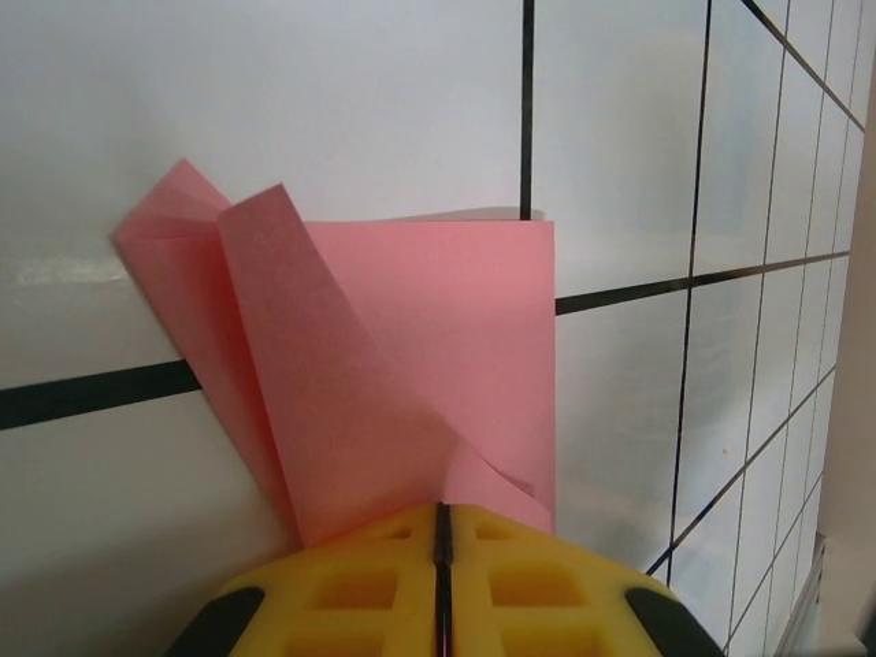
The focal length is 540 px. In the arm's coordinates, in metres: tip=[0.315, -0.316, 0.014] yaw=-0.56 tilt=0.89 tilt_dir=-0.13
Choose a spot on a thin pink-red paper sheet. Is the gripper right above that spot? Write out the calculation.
Thin pink-red paper sheet: pixel (370, 359)
Spot straight below the gripper: (420, 518)
Gap right in the picture ≈ -0.017 m
Gap up in the picture ≈ 0.032 m
Picture right, in the arm's axes = (cos(yaw), sin(yaw)) = (cos(-0.56), sin(-0.56)) = (0.847, -0.531)
Picture up, in the arm's axes = (-sin(yaw), cos(yaw)) = (0.531, 0.847)
Move = gap right × picture right + gap up × picture up = -0.017 × (0.847, -0.531) + 0.032 × (0.531, 0.847) = (0.003, 0.036) m
New position = tip + move = (0.315, -0.316) + (0.003, 0.036) = (0.318, -0.280) m
Length of the move = √(0.003² + 0.036²) = 0.036 m
Lined up (within 0.02 m)? 0.036 ≥ 0.02, so no
